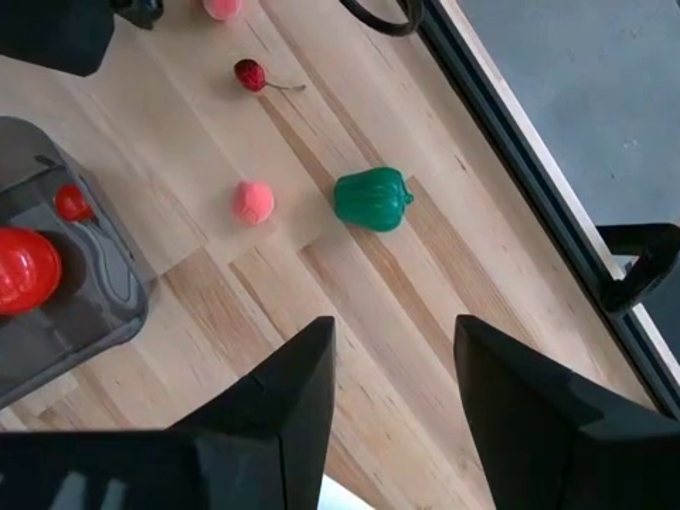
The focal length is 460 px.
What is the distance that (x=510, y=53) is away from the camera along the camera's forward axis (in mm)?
1328

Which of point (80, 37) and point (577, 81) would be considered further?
point (577, 81)

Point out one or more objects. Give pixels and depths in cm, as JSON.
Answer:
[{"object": "dark red cherry", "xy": [251, 74], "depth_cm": 33.5}]

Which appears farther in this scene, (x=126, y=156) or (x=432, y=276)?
(x=432, y=276)

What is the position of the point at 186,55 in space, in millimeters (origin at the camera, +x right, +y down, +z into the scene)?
(-114, -148, 344)

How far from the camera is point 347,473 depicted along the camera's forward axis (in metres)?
0.364

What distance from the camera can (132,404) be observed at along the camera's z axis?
1.106 feet

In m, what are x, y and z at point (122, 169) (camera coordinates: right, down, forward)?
(-0.157, -0.062, 0.336)

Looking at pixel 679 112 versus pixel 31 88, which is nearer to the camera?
pixel 31 88

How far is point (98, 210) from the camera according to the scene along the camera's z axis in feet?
1.032

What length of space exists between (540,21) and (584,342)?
1283 millimetres

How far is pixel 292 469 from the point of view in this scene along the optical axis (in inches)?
2.55

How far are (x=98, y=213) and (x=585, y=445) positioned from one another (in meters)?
0.326

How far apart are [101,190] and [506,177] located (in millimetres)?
318

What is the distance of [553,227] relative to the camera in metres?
0.384

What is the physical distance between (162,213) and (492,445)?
12.21 inches

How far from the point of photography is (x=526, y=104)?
1335mm

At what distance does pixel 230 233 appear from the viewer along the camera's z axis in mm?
349
